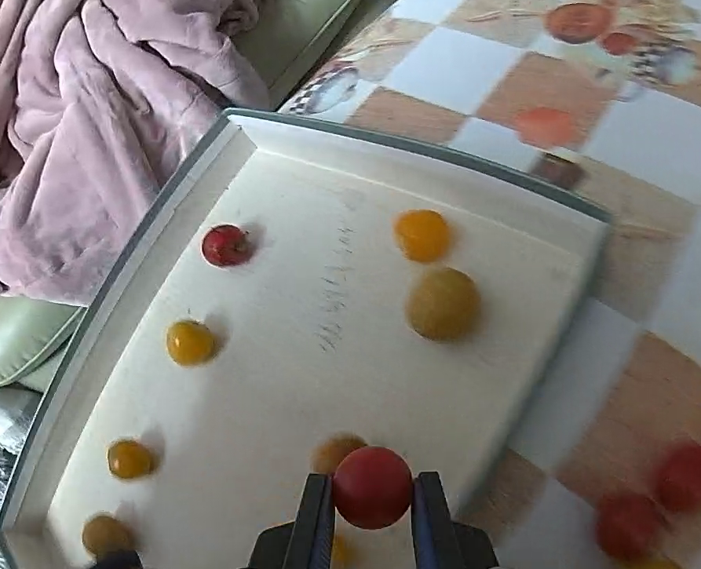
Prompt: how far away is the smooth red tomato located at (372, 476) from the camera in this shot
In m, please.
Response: 0.105 metres

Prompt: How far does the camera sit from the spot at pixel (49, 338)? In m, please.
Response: 0.592 metres

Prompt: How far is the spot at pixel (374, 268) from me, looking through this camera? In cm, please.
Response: 20.9 centimetres

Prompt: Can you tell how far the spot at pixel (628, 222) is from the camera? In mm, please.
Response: 179 millimetres

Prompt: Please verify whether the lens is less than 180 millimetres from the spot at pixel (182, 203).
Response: no

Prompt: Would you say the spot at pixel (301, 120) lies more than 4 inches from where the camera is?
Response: yes

